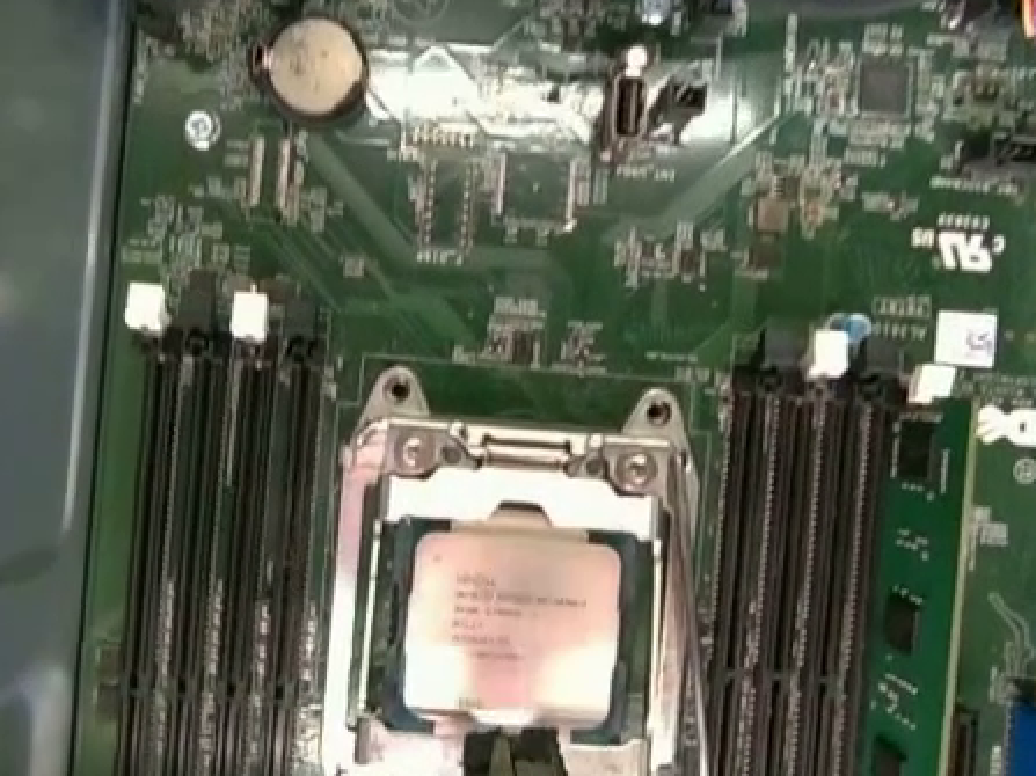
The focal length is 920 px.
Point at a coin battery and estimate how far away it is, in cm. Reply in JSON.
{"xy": [311, 61], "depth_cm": 19.1}
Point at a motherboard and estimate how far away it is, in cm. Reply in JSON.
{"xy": [480, 221], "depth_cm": 19.7}
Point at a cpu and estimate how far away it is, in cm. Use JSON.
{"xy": [511, 628], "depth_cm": 18.9}
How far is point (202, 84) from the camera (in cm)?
19.6
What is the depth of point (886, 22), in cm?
19.9
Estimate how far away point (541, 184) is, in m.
0.198
